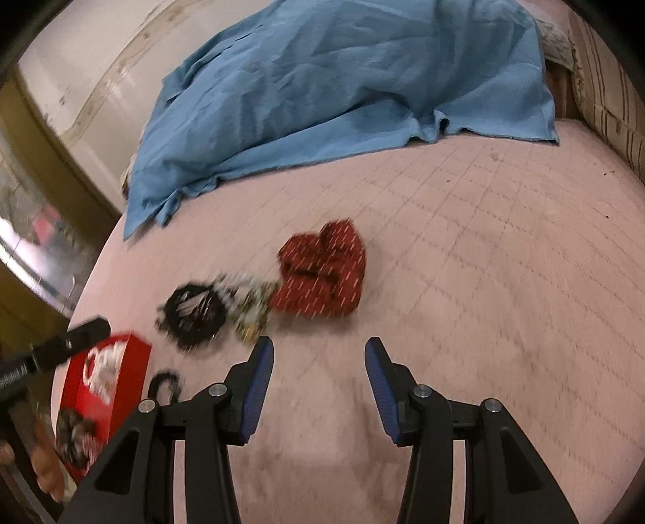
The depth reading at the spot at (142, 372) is 22 cm.
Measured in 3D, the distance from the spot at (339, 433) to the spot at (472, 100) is 47 cm.
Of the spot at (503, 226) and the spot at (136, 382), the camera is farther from the spot at (136, 382).
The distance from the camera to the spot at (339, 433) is 14 cm.
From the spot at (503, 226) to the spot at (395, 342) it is 15 cm.
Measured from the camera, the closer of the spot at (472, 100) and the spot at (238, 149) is the spot at (472, 100).
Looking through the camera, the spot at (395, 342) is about 16 cm away.
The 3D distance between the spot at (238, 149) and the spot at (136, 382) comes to 42 cm.
